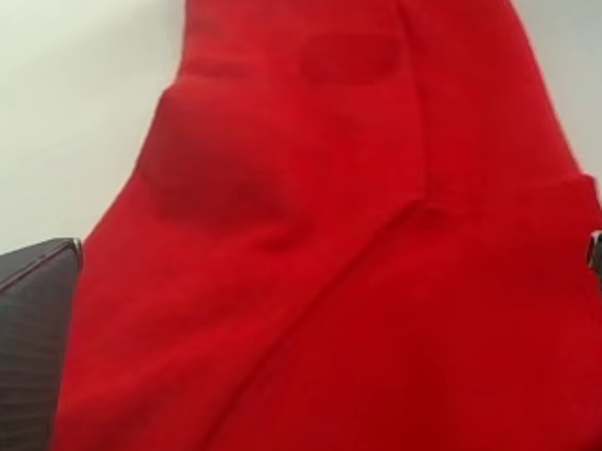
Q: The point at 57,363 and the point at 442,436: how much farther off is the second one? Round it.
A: ~7 cm.
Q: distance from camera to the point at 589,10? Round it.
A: ~30 cm.
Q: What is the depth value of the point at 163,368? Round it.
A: ~17 cm.
